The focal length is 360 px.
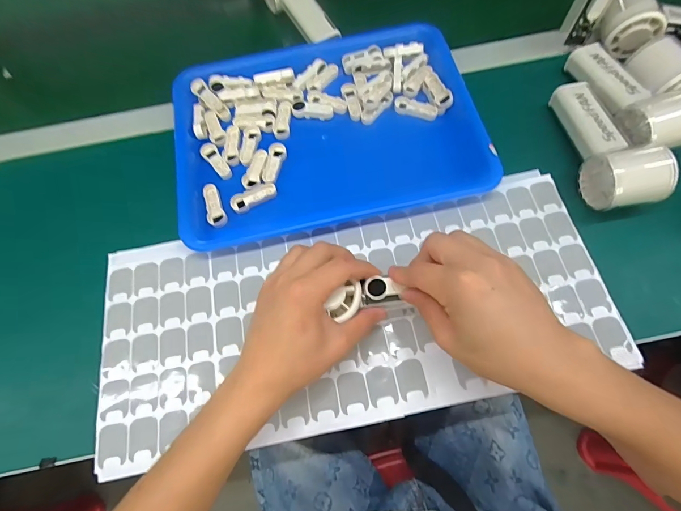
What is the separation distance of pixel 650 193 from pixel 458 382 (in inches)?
10.10

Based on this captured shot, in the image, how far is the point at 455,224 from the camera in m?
0.377

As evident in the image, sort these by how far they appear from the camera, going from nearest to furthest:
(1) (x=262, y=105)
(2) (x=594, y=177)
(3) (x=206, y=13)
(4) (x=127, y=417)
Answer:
1. (4) (x=127, y=417)
2. (2) (x=594, y=177)
3. (1) (x=262, y=105)
4. (3) (x=206, y=13)

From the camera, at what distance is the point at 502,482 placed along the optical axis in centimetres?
41.4

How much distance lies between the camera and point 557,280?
348 mm

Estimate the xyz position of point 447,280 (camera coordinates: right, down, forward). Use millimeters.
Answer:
(68, 16, 232)

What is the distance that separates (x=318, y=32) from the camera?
471mm

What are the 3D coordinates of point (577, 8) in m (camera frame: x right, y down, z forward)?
(0.279, -0.291, 0.429)

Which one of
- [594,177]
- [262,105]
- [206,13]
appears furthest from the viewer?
[206,13]

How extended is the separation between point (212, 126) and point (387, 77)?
0.709ft

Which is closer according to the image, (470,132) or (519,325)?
(519,325)

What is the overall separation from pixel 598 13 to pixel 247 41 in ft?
2.632

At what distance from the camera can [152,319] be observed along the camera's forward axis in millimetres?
356

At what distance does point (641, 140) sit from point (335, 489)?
505 millimetres

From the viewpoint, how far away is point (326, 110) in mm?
436

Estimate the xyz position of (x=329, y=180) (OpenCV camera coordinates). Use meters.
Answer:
(-0.013, -0.087, 0.420)

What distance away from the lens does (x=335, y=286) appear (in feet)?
0.883

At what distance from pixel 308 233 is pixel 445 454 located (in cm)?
33.1

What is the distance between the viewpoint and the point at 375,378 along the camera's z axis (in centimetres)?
32.4

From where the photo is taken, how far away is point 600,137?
1.218ft

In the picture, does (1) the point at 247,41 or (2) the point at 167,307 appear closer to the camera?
(2) the point at 167,307

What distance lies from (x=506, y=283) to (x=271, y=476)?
0.393 m

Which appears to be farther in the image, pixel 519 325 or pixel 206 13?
pixel 206 13
